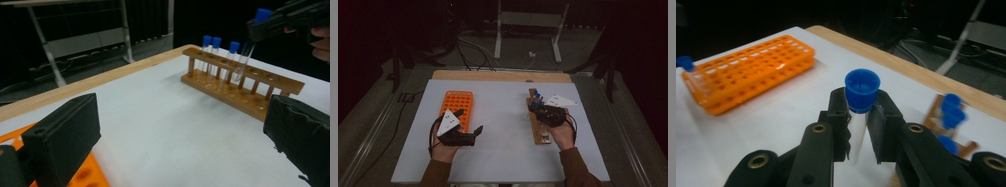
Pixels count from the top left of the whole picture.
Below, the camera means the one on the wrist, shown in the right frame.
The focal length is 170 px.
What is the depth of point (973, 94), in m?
0.382
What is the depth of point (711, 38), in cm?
91.0
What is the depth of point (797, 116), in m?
0.310
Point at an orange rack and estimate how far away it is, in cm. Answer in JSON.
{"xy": [754, 70], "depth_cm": 33.2}
